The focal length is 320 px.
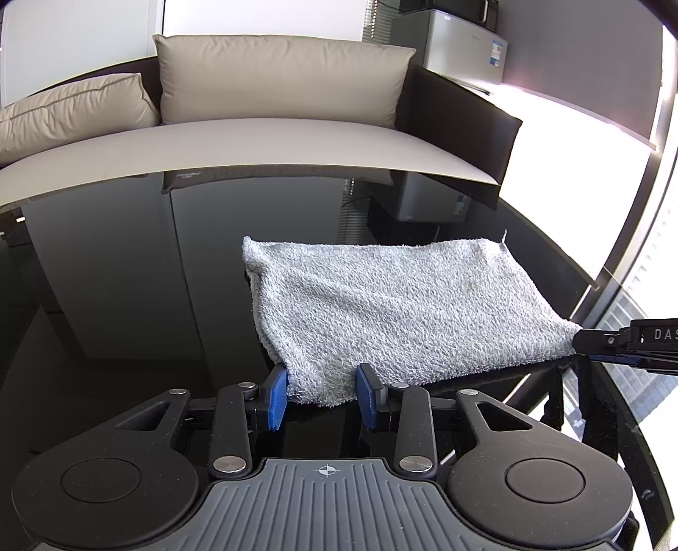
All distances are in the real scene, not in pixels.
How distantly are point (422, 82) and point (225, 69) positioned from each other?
0.776 m

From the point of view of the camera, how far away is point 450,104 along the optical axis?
92.3cm

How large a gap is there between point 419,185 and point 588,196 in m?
1.059

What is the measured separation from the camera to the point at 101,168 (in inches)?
23.47

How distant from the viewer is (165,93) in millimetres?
958

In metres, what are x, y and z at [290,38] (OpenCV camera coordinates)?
(-0.133, -0.974, 0.899)

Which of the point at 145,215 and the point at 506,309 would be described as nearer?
the point at 506,309

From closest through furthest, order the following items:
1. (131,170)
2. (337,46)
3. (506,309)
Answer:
(506,309), (131,170), (337,46)

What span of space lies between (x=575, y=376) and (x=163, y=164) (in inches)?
31.37

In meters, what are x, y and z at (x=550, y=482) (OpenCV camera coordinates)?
(0.047, 0.039, 0.044)

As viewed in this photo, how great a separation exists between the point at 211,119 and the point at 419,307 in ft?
3.929

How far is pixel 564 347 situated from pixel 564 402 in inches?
1.75

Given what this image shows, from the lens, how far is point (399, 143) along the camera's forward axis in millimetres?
911

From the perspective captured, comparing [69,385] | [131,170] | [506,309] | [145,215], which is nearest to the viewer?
[69,385]

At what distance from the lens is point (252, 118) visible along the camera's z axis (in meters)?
0.991

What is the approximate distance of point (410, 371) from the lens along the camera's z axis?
16.0cm

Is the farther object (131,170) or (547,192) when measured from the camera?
(547,192)

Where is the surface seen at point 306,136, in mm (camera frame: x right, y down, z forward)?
(-54, -464, 840)

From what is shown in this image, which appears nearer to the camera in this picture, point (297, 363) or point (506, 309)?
point (297, 363)

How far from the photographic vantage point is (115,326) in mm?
183

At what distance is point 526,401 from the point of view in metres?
0.161

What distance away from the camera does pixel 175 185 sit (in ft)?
1.158

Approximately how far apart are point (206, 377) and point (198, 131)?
0.928 metres
